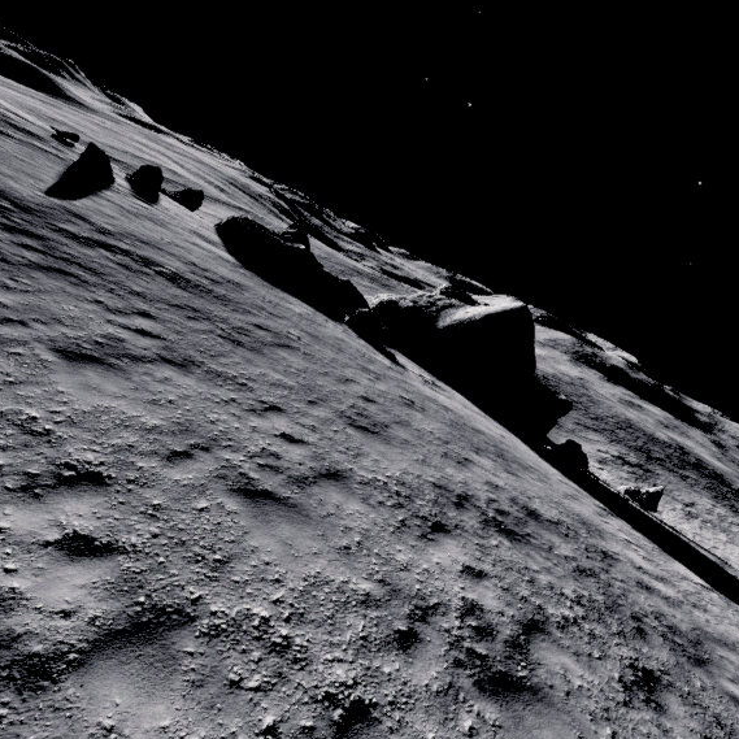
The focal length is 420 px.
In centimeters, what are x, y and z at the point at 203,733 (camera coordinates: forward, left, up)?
(341, 139, -305)

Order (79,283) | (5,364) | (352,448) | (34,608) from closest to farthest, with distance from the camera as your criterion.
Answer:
(34,608) < (5,364) < (352,448) < (79,283)

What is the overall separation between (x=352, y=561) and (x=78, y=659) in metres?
3.36

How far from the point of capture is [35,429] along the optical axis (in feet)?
17.8

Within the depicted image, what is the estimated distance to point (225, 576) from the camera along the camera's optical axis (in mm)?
4809

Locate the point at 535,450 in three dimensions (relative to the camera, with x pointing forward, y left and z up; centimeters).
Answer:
(1913, -768, -375)

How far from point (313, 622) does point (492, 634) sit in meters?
2.88

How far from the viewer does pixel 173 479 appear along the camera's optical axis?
577 centimetres

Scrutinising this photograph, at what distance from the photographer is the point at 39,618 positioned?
3.60 metres

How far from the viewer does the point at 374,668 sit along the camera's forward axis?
465cm

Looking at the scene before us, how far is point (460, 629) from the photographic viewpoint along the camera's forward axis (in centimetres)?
578

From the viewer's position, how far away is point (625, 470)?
152ft

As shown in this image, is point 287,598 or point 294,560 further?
point 294,560

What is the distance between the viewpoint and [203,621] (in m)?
4.23

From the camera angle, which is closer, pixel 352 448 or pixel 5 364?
pixel 5 364

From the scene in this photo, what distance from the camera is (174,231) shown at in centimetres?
1830

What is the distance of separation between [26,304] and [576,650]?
11514 mm

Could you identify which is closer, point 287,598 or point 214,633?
point 214,633

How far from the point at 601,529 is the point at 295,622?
1153 cm

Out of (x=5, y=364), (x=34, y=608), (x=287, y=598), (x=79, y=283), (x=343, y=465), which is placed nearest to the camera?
(x=34, y=608)

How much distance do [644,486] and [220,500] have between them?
165 feet

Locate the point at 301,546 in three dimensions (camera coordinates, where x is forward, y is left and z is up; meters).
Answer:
(5.78, 0.95, -2.49)

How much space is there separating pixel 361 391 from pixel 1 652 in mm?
9559
